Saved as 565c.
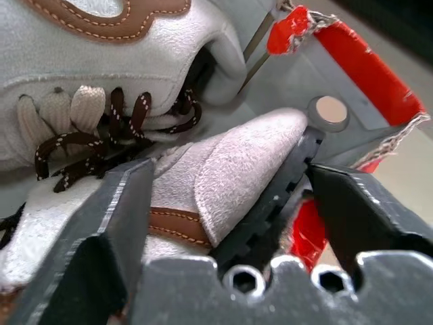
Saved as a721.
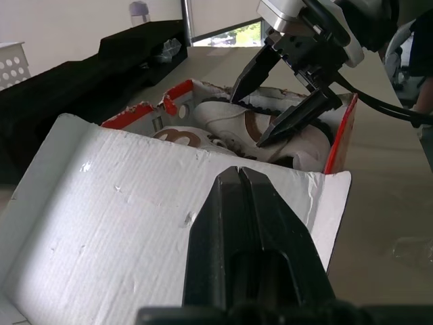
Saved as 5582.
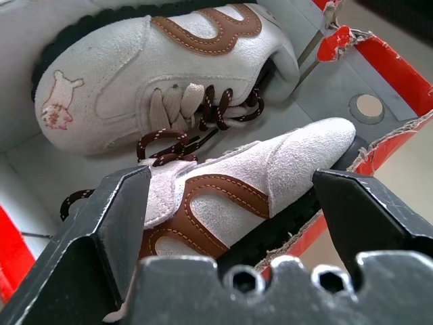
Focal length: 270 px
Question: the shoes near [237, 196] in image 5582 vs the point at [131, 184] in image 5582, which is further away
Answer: The shoes near [237, 196] in image 5582.

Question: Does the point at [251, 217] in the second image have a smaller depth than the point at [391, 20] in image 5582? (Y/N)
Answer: Y.

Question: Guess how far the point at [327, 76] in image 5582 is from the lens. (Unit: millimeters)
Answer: 187 mm.

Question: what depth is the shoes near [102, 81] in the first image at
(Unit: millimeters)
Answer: 100 mm.

